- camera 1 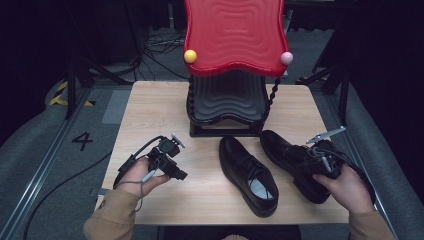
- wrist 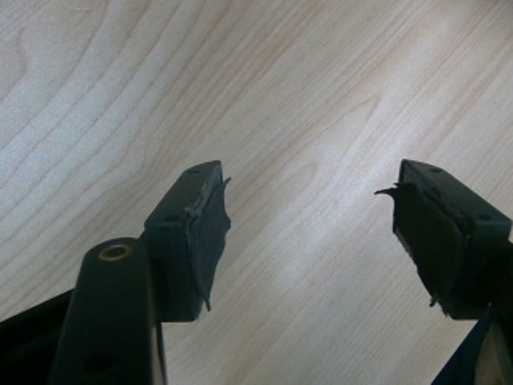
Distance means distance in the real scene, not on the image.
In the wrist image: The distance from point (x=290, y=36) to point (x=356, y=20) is 4 cm.
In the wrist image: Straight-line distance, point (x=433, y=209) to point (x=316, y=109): 10 cm.
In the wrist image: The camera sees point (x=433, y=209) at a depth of 8 cm.
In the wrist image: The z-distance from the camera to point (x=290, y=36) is 17 cm.
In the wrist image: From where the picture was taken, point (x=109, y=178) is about 16 cm away.
